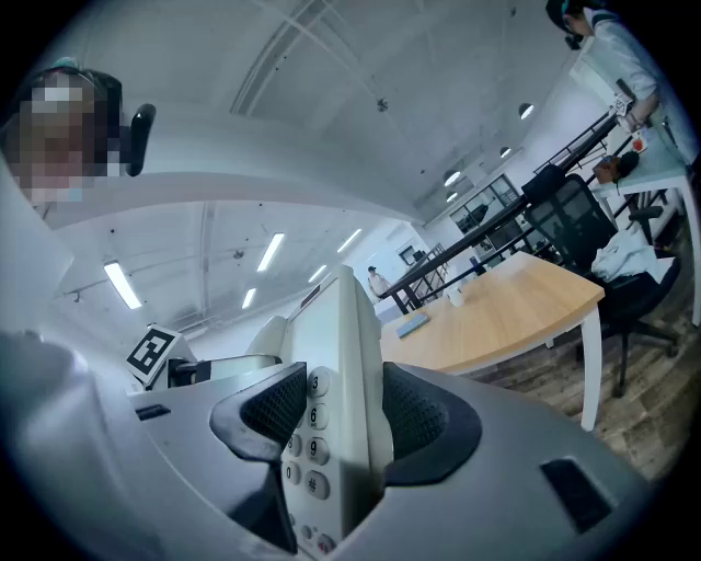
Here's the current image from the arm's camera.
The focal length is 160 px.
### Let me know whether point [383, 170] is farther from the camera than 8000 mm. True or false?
false

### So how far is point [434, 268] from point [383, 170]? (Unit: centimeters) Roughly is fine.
~344 cm

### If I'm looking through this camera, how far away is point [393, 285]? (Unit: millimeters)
~1500 mm

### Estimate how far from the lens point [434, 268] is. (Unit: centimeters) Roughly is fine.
~127 cm

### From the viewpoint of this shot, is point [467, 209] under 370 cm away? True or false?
false

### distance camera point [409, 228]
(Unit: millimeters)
~5298 mm

